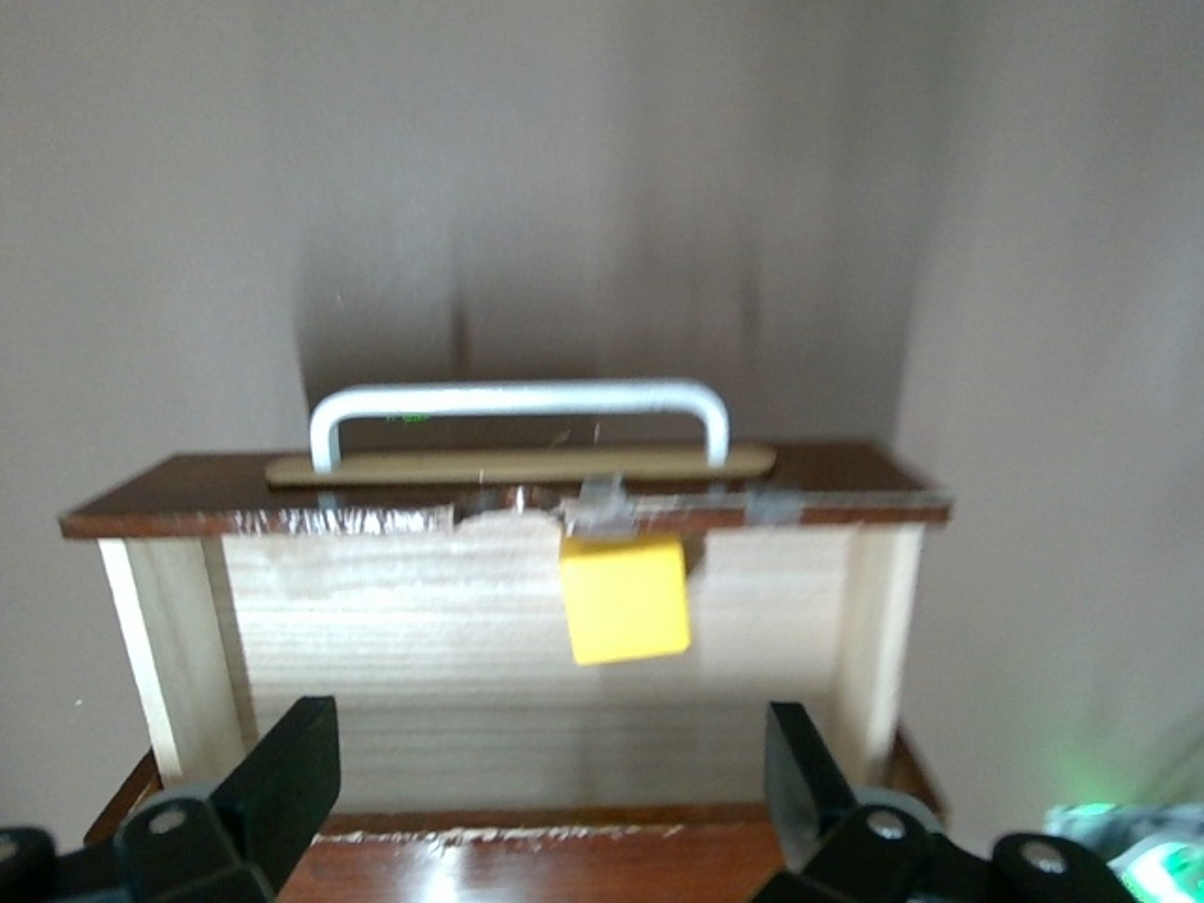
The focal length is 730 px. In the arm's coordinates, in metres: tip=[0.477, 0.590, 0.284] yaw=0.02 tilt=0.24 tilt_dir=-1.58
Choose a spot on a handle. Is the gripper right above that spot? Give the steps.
Handle: at (612, 396)
Where the gripper would land: (576, 508)
Offset right in the picture ≈ 0.014 m
Offset up in the picture ≈ 0.035 m
Picture right, in the arm's axes = (cos(yaw), sin(yaw)) = (cos(0.02), sin(0.02)) = (1.000, 0.020)
Picture up, in the arm's axes = (-sin(yaw), cos(yaw)) = (-0.020, 1.000)
Move = offset right × picture right + offset up × picture up = 0.014 × (1.000, 0.020) + 0.035 × (-0.020, 1.000) = (0.013, 0.035) m
New position = tip + move = (0.477, 0.590) + (0.013, 0.035) = (0.490, 0.625) m
Distance to move = √(0.013² + 0.035²) = 0.037 m
Lined up (within 0.02 m)? 0.037 ≥ 0.02, so no
